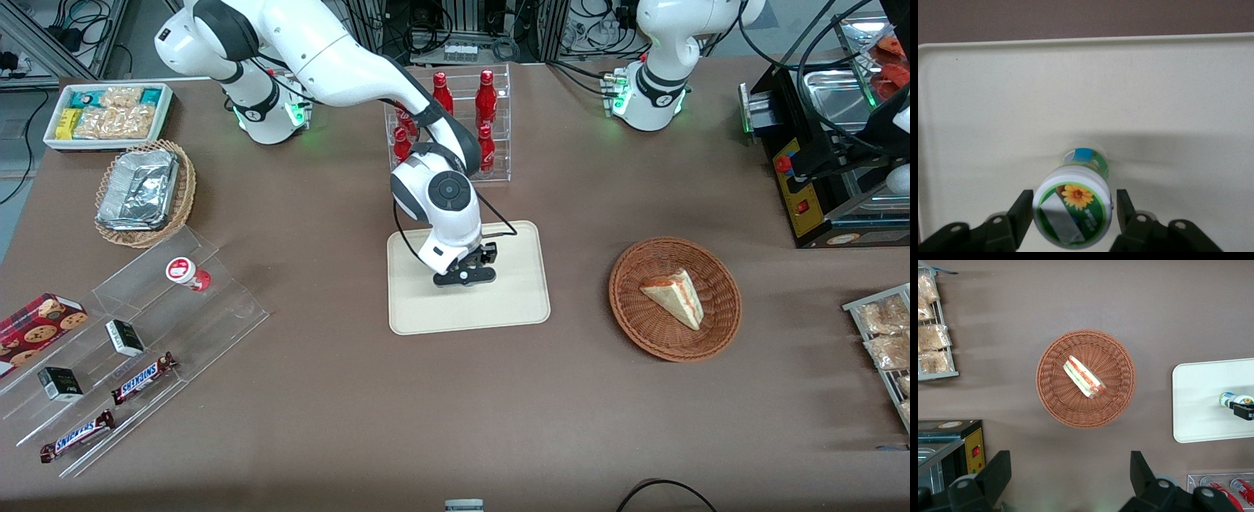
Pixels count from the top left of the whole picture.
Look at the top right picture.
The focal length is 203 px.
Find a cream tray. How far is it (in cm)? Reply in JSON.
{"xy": [1180, 105], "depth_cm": 20.0}
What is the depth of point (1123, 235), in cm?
8.4
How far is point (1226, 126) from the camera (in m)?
0.199
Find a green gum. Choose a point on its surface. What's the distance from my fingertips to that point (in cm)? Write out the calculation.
Where the fingertips would meet: pixel (1075, 195), depth ≈ 15.5 cm
Green gum: pixel (1072, 210), depth ≈ 13.0 cm
Ahead = object depth - fingertip depth = 13.0 - 15.5 = -2.5 cm
Right of the fingertips ≈ -0.1 cm
Down from the fingertips ≈ 0.1 cm
Straight-line distance = sqrt(ahead^2 + right^2 + down^2) = sqrt((-2.5)^2 + (-0.1)^2 + 0.1^2) = 2.5 cm
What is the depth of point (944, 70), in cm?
21.4
